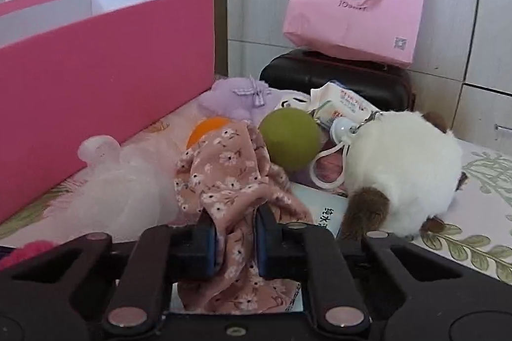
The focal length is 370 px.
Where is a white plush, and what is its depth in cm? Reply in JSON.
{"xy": [400, 155], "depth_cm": 17.9}
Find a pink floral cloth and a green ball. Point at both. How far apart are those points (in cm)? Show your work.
Pink floral cloth: pixel (227, 175), depth ≈ 13.3 cm
Green ball: pixel (291, 132), depth ≈ 21.6 cm
Gap across the image ≈ 3.9 cm
Depth gap = 21.6 − 13.3 = 8.3 cm
Distance = √(gap across the image² + depth gap²) = √(3.9² + 8.3²) = 9.2 cm
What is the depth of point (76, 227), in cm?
17.8
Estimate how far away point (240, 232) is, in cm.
11.6
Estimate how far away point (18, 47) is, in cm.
18.7
